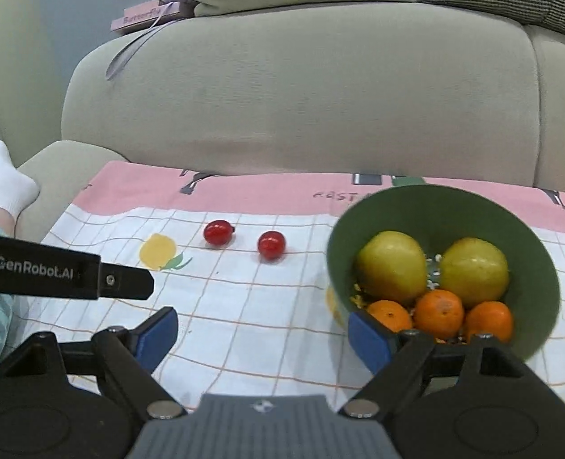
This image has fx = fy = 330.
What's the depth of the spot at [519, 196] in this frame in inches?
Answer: Depth: 16.0 inches.
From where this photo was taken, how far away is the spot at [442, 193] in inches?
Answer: Roughly 11.8 inches.
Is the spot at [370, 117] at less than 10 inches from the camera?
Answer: no
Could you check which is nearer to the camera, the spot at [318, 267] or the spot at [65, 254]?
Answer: The spot at [65, 254] is nearer.
